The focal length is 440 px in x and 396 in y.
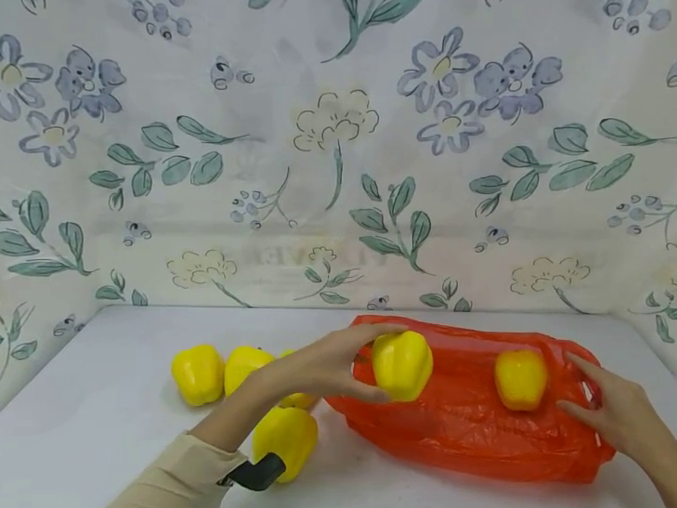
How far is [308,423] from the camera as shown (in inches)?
21.84

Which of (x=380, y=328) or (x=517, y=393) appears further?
(x=517, y=393)

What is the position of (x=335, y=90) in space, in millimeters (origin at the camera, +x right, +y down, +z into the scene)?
(-4, -257, 622)

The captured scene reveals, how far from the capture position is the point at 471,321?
2.710 feet

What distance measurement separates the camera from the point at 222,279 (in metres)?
0.819

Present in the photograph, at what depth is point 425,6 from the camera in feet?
1.817

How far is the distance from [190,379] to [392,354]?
0.984ft

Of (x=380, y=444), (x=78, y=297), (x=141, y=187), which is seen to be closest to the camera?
(x=380, y=444)

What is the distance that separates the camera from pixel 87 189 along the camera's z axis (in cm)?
74.0

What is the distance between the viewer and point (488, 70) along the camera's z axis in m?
0.589

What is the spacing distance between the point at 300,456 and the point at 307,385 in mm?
130

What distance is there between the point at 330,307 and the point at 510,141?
0.451 m

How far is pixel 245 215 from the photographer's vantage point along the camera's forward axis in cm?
74.2

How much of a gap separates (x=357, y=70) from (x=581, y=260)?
49.5 centimetres

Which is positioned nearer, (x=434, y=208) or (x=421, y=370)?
(x=421, y=370)

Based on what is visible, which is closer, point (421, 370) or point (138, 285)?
point (421, 370)

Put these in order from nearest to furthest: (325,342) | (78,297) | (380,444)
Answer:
(325,342) → (380,444) → (78,297)

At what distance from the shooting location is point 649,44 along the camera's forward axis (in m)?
0.523

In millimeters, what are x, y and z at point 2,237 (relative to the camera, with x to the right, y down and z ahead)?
(-489, -27, 664)

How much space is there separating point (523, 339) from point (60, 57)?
76.4cm

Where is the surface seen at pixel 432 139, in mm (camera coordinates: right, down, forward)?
(140, -188, 649)

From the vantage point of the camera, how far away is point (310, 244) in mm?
764

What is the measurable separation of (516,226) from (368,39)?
0.386m
